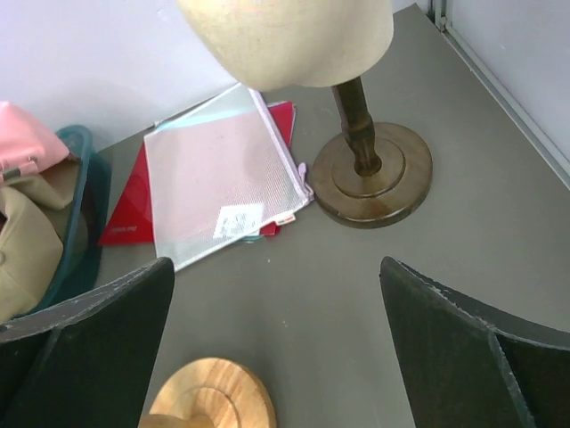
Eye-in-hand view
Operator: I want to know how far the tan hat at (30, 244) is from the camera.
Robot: About 40.4 centimetres.
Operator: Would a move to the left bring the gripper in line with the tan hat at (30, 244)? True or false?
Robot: true
